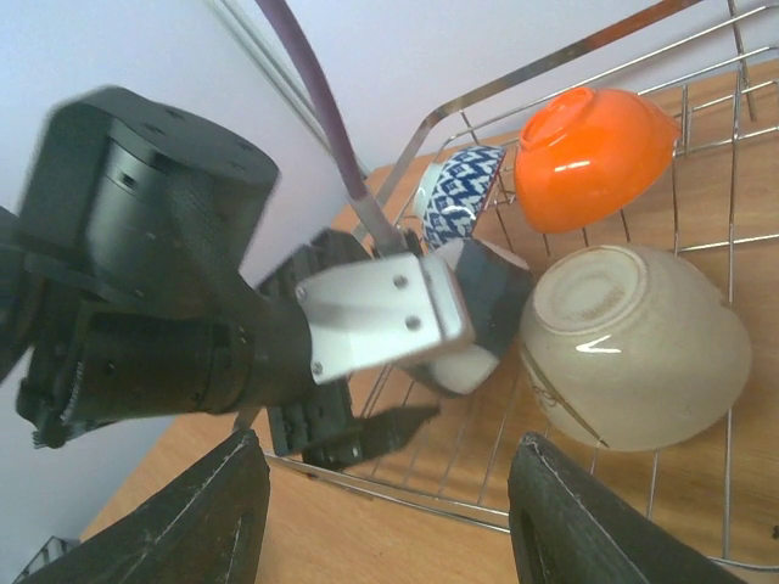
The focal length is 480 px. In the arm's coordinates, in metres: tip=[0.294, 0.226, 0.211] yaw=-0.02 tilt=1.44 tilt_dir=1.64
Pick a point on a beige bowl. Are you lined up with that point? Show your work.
Beige bowl: at (637, 353)
Spot straight below the gripper: below the image
Error right in the image ≈ 0.054 m
Error up in the image ≈ 0.092 m
Image right, in the arm's axes = (cos(yaw), sin(yaw)) = (cos(-0.02), sin(-0.02)) = (1.000, -0.020)
Image up, in the arm's axes = (-sin(yaw), cos(yaw)) = (0.020, 1.000)
Move = error right × image right + error up × image up = 0.054 × (1.000, -0.020) + 0.092 × (0.020, 1.000) = (0.056, 0.091) m
New position = tip + move = (0.294, 0.226) + (0.056, 0.091) = (0.350, 0.317) m
Length of the move = √(0.056² + 0.091²) = 0.107 m
Lined up (within 0.02 m)? 0.107 ≥ 0.02, so no
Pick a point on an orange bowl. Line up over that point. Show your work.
Orange bowl: at (593, 149)
Spot straight below the gripper: below the image
Error right in the image ≈ 0.094 m
Error up in the image ≈ 0.223 m
Image right, in the arm's axes = (cos(yaw), sin(yaw)) = (cos(-0.02), sin(-0.02)) = (1.000, -0.020)
Image up, in the arm's axes = (-sin(yaw), cos(yaw)) = (0.020, 1.000)
Move = error right × image right + error up × image up = 0.094 × (1.000, -0.020) + 0.223 × (0.020, 1.000) = (0.098, 0.221) m
New position = tip + move = (0.294, 0.226) + (0.098, 0.221) = (0.392, 0.447) m
Length of the move = √(0.098² + 0.221²) = 0.242 m
Lined up already (within 0.02 m)? 0.242 ≥ 0.02, so no
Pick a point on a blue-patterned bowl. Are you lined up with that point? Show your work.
Blue-patterned bowl: at (469, 173)
Spot straight below the gripper: below the image
Error right in the image ≈ 0.019 m
Error up in the image ≈ 0.295 m
Image right, in the arm's axes = (cos(yaw), sin(yaw)) = (cos(-0.02), sin(-0.02)) = (1.000, -0.020)
Image up, in the arm's axes = (-sin(yaw), cos(yaw)) = (0.020, 1.000)
Move = error right × image right + error up × image up = 0.019 × (1.000, -0.020) + 0.295 × (0.020, 1.000) = (0.025, 0.295) m
New position = tip + move = (0.294, 0.226) + (0.025, 0.295) = (0.319, 0.521) m
Length of the move = √(0.025² + 0.295²) = 0.296 m
Lined up (within 0.02 m)? 0.296 ≥ 0.02, so no
